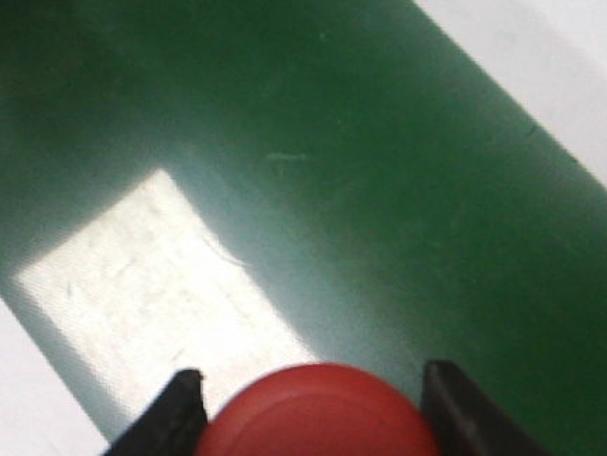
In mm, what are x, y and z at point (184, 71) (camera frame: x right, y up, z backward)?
(-36, 47, -209)

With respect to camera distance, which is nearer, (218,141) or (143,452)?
(143,452)

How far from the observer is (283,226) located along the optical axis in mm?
195

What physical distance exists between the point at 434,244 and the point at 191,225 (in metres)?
0.068

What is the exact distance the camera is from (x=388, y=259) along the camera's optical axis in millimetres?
192

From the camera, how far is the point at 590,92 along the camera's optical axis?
278mm

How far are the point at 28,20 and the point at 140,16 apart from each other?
0.112 feet

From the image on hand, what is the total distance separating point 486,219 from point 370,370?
0.053m

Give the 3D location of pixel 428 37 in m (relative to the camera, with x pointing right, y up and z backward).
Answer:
(0.037, 0.057, -0.209)

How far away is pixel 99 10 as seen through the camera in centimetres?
21.6

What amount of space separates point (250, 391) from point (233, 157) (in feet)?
0.357

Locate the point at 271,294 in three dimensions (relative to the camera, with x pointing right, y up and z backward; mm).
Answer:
(-9, -18, -190)

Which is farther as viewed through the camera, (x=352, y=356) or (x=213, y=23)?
(x=213, y=23)

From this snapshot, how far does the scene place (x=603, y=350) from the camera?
7.18 inches

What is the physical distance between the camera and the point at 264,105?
20.5cm

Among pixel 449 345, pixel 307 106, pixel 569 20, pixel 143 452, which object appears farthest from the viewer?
pixel 569 20

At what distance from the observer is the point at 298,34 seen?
211 mm

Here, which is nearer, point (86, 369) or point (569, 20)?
point (86, 369)

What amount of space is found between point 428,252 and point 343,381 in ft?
0.311

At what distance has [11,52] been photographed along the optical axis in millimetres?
212

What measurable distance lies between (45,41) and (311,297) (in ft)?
0.369

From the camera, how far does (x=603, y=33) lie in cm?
28.6

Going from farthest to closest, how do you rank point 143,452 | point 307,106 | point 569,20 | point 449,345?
1. point 569,20
2. point 307,106
3. point 449,345
4. point 143,452
